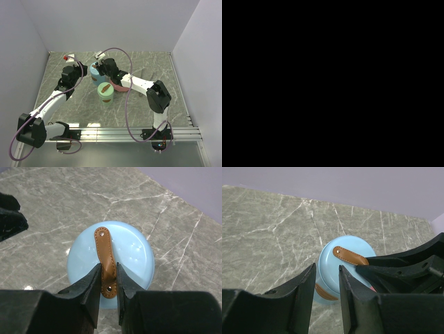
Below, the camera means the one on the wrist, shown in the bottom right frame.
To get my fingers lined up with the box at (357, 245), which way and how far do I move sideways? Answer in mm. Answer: 49 mm right.
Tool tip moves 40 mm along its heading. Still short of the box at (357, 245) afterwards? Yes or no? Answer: Yes.
